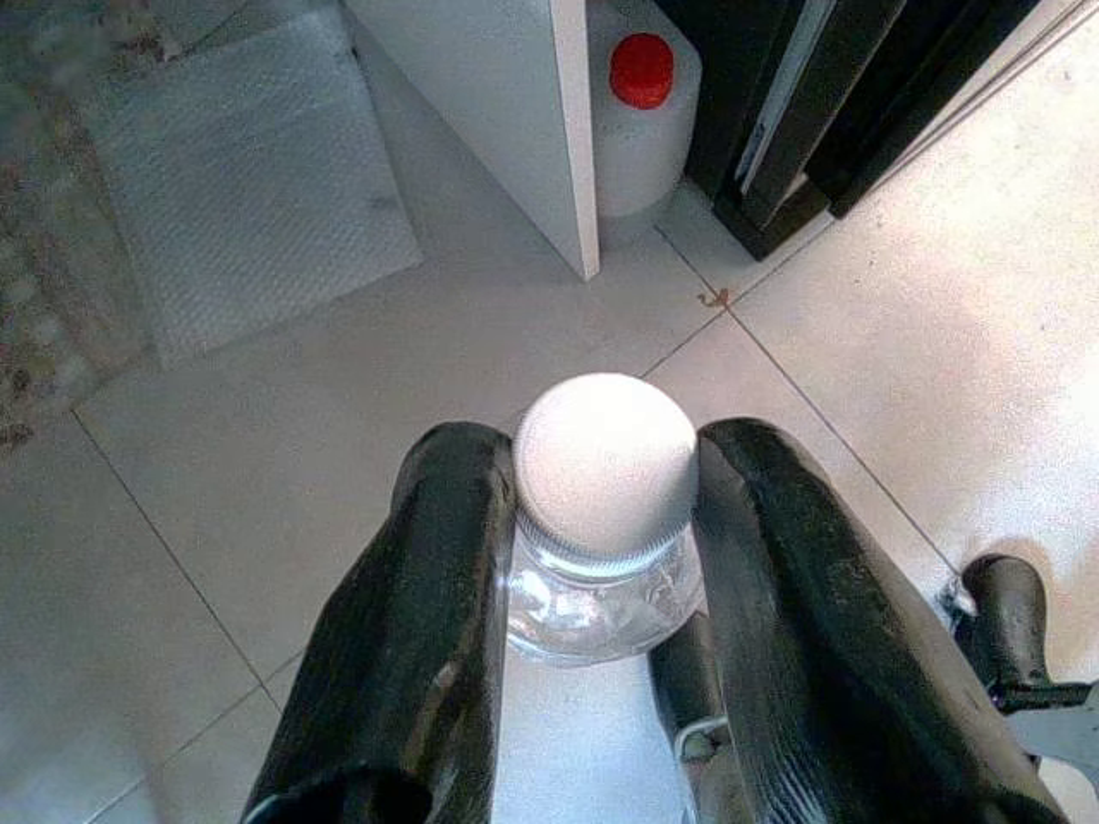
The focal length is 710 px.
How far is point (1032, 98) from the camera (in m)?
0.688
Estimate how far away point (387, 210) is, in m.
0.710
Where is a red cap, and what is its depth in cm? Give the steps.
Pixel: (646, 96)
Endpoints: (610, 72), (673, 72)
Size in the image = 673 − 610 = 63 px
True size ≈ 4.2 cm
Distance = focal length × true size / size in the image = 710 × 4.2 / 63 = 47.3 cm
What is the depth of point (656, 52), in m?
0.452
